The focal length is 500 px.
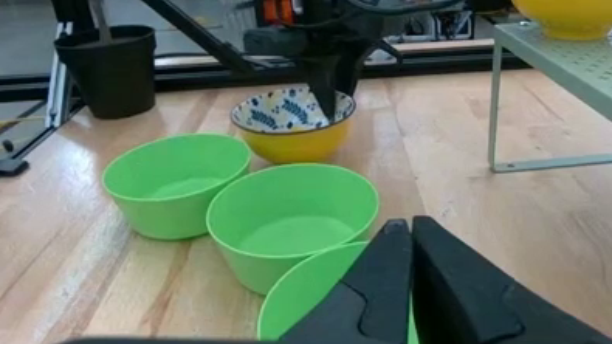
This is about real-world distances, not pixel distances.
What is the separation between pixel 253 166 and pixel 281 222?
0.367ft

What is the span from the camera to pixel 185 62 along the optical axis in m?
0.79

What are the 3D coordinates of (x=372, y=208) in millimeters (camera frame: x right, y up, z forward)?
(47, -25, 351)

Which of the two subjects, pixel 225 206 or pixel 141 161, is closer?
pixel 225 206

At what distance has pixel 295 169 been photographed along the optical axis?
0.40 meters

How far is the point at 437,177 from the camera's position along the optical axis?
45.7cm

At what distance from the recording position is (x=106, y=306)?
13.86 inches

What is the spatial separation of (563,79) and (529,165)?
0.18m

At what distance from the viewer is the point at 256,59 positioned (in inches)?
29.99

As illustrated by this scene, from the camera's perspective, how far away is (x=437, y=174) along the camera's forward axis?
463 mm

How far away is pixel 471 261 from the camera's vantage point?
0.08m

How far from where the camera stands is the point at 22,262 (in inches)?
16.02

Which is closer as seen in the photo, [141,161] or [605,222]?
[605,222]

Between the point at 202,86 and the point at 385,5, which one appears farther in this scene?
the point at 202,86

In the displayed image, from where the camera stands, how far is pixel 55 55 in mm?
685

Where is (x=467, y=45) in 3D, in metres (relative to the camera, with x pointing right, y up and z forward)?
(0.257, 0.202, 0.771)

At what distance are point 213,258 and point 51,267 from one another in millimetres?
121

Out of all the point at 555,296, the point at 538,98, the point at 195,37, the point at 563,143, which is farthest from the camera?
the point at 195,37

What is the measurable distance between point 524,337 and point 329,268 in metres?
0.25

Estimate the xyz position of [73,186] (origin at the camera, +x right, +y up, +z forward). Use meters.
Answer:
(-0.225, -0.014, 0.512)

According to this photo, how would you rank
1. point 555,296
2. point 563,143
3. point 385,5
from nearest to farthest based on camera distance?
point 555,296
point 385,5
point 563,143

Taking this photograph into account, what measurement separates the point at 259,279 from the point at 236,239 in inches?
2.20

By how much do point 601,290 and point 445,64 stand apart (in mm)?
467
